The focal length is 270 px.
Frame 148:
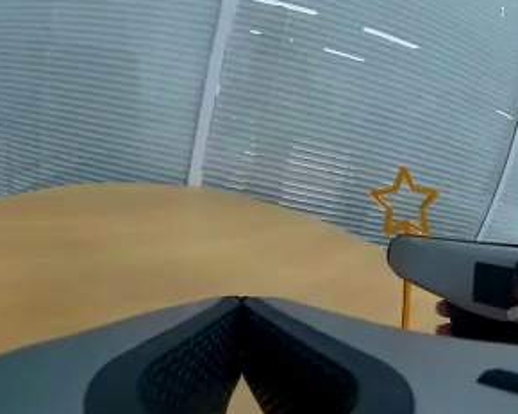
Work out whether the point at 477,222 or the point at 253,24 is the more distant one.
The point at 477,222.
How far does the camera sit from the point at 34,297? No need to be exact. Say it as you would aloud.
Twelve inches.
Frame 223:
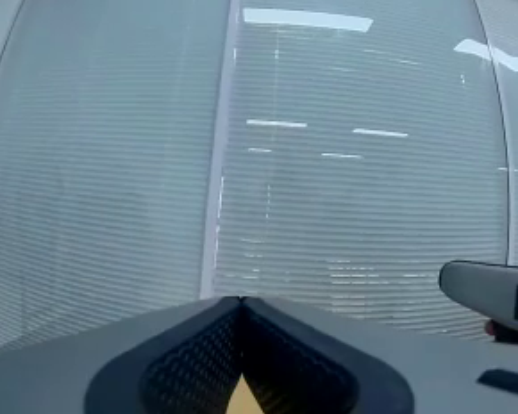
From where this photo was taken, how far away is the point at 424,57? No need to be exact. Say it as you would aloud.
Thirty-four inches.
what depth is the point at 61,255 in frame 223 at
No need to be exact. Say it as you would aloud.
Thirty-three inches.
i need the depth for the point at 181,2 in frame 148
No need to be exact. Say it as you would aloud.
Twenty-four inches.
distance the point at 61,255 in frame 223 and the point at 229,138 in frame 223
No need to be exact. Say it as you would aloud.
Twenty-nine inches.
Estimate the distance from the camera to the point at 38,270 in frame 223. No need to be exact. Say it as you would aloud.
Thirty-three inches.
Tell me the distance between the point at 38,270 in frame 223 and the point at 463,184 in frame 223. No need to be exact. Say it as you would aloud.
Sixty-three inches.
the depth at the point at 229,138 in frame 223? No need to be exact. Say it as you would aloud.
Thirty-four inches.
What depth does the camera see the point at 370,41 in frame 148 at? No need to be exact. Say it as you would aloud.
Twenty-six inches.
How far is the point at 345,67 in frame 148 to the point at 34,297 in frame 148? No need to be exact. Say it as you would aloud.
Thirty-four inches.
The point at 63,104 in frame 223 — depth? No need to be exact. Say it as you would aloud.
Thirty-four inches.
